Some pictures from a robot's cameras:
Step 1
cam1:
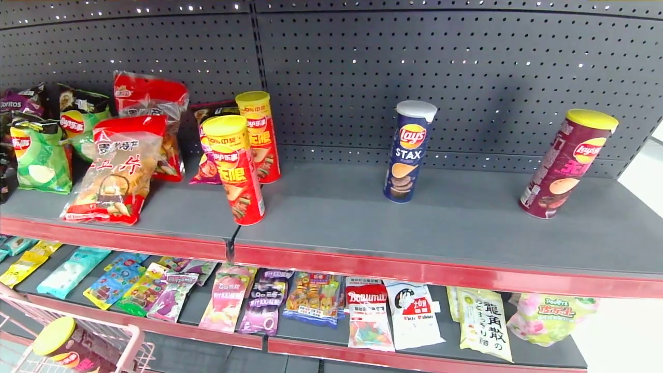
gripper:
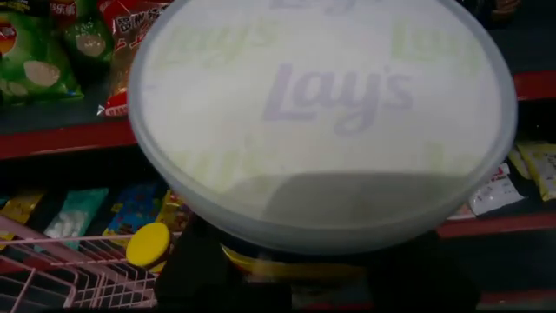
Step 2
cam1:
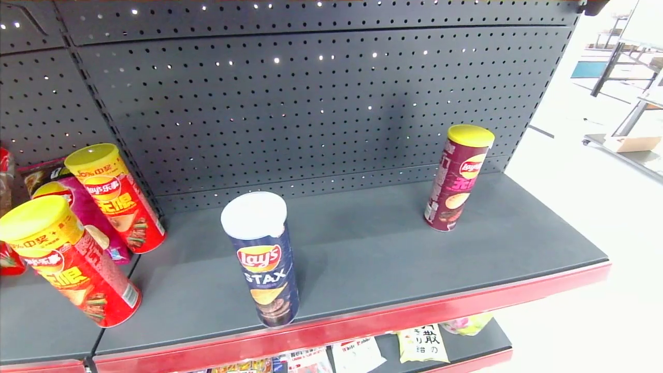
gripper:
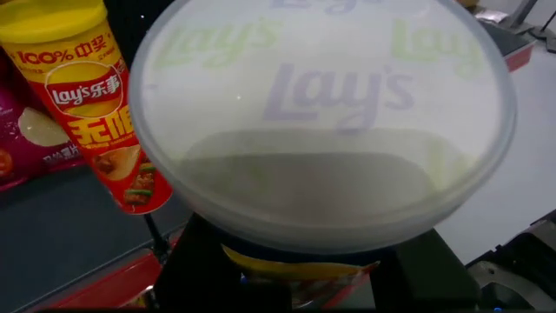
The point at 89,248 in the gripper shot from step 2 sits 11 inches from the camera.
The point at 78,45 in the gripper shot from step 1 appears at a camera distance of 23 inches.
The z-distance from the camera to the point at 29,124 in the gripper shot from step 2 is 12 inches.
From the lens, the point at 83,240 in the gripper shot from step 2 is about 11 inches away.
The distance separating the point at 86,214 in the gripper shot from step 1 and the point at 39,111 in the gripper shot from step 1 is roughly 17 inches.
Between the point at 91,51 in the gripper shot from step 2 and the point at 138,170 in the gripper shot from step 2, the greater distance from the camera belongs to the point at 138,170 in the gripper shot from step 2.
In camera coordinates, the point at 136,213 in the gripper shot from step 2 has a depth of 12 inches.
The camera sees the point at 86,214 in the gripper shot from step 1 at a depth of 34 inches.
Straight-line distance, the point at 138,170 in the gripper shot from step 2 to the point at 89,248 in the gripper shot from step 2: 4 inches.
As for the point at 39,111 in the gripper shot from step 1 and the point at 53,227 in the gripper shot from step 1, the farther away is the point at 53,227 in the gripper shot from step 1.
